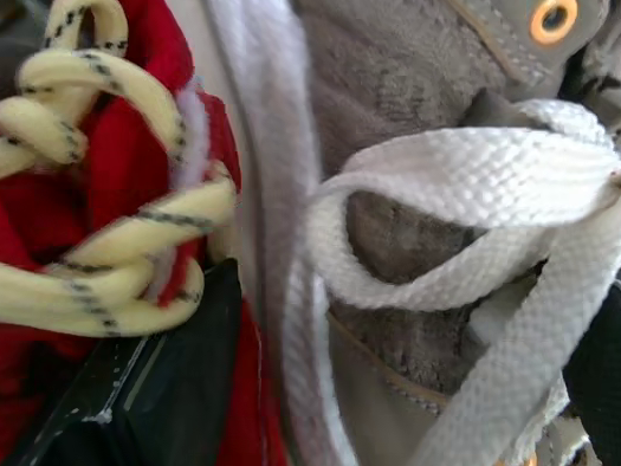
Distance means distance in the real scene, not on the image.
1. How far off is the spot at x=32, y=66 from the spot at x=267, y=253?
My estimate is 2.4 inches.
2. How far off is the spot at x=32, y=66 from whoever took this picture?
It's about 2.6 inches away.
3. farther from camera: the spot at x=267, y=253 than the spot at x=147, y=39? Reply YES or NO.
YES.
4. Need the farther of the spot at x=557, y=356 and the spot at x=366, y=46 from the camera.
That's the spot at x=366, y=46.
